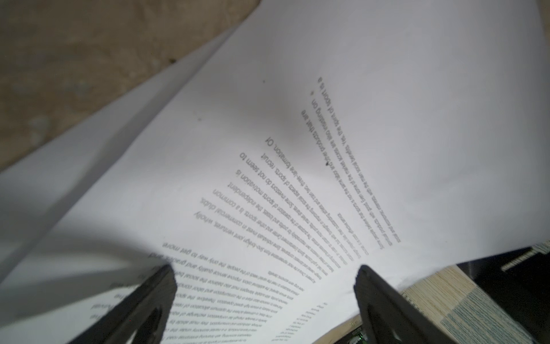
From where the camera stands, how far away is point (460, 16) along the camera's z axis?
0.081 m

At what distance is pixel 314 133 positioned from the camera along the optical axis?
0.077 meters

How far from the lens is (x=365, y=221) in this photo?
0.135 meters

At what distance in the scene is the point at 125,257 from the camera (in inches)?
2.56

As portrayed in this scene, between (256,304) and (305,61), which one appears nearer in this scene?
(305,61)

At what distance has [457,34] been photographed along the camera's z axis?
85 mm

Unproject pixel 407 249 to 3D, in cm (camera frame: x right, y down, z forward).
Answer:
(13.4, 7.3, 18.1)

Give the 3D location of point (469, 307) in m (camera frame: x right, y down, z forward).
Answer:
(0.582, 0.376, 0.551)

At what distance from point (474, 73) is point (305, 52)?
4.22 inches

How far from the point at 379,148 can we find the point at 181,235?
101 mm

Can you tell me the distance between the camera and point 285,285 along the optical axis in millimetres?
137

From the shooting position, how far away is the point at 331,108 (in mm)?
75

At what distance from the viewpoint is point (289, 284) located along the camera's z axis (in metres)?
0.140

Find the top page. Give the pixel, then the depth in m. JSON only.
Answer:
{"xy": [297, 134], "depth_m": 0.073}

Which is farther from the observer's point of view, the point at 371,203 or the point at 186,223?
the point at 371,203

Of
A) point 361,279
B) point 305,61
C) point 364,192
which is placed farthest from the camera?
point 364,192

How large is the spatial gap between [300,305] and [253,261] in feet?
0.341

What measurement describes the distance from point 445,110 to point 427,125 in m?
0.012
